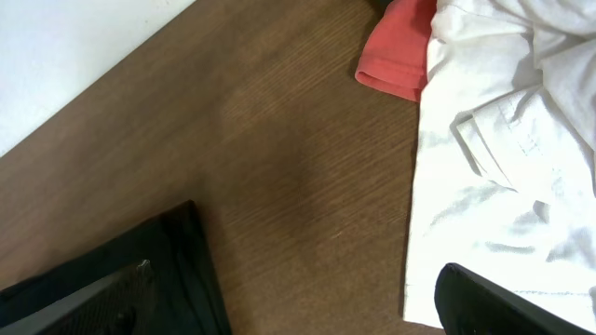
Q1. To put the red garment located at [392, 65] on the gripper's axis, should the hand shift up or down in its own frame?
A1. up

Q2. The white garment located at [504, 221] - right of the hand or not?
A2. yes

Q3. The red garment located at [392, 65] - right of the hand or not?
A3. yes

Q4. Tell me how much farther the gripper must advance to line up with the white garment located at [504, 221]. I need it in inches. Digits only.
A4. 2.8

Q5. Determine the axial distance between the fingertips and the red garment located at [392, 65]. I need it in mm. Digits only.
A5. 142

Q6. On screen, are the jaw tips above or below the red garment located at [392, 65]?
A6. below

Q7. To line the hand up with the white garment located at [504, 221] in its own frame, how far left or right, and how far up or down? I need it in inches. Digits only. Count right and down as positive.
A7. [4.7, 1.1]

